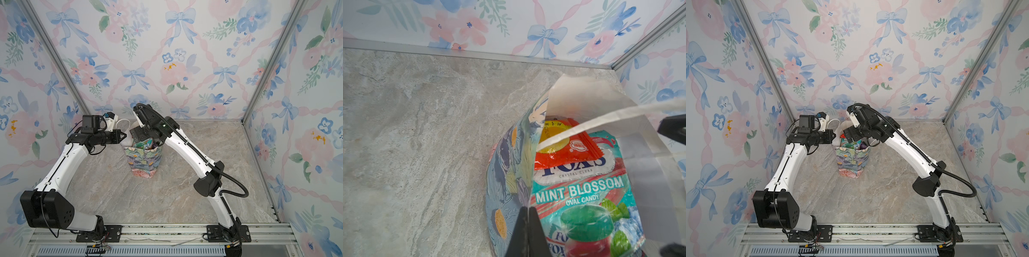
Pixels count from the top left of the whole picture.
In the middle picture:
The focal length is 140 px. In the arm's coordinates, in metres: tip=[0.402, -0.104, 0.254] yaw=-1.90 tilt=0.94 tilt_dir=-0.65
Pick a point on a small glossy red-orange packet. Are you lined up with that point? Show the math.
Small glossy red-orange packet: at (567, 153)
Spot straight below the gripper: (481, 204)
Offset right in the picture ≈ 0.061 m
Offset up in the picture ≈ 0.053 m
Picture right, in the arm's axes = (cos(yaw), sin(yaw)) = (cos(-1.90), sin(-1.90)) = (-0.323, -0.946)
Picture up, in the arm's axes = (-sin(yaw), cos(yaw)) = (0.946, -0.323)
Move = offset right · picture right + offset up · picture up = 0.061 · (-0.323, -0.946) + 0.053 · (0.946, -0.323) = (0.030, -0.075) m
New position = tip + move = (0.402, -0.104) + (0.030, -0.075) = (0.432, -0.179) m
Distance to move = √(0.030² + (-0.075)²) = 0.081 m
Lined up (within 0.02 m)? 0.081 ≥ 0.02, so no
